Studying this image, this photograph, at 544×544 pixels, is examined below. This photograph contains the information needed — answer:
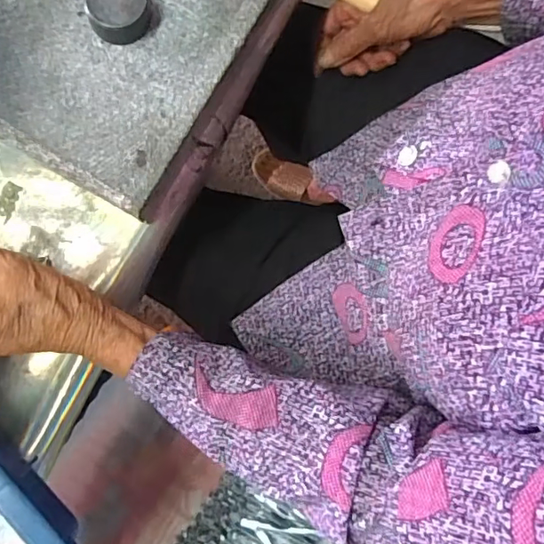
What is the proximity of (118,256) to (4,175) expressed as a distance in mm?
104

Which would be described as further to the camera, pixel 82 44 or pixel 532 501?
pixel 82 44

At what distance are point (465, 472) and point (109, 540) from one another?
497 millimetres

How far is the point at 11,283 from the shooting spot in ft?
0.85

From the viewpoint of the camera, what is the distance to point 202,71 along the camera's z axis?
1.038ft

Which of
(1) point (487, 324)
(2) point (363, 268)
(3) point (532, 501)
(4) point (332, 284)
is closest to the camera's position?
(3) point (532, 501)

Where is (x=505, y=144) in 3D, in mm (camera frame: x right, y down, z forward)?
(118, -67, 273)

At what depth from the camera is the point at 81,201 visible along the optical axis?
1.171ft

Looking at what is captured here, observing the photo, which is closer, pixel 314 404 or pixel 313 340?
pixel 314 404

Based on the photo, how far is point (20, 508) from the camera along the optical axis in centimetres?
26.6

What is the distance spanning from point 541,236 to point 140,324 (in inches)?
8.27

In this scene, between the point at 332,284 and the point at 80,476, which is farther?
the point at 80,476

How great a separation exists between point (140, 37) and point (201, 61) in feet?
0.14

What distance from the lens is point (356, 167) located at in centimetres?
39.9

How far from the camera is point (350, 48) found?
0.42m

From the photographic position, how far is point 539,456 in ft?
0.69

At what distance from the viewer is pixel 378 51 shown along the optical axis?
1.421 ft

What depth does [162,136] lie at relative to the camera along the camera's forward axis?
0.31 meters

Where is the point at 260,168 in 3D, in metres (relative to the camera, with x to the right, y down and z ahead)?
(-0.025, -0.193, 0.928)

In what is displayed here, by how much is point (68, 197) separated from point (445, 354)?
267 millimetres

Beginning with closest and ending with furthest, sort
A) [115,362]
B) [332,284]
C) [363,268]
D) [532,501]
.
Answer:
[532,501], [115,362], [363,268], [332,284]

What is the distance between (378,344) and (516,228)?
0.461 ft

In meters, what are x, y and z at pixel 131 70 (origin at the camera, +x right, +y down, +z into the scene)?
(-0.091, -0.129, 0.310)
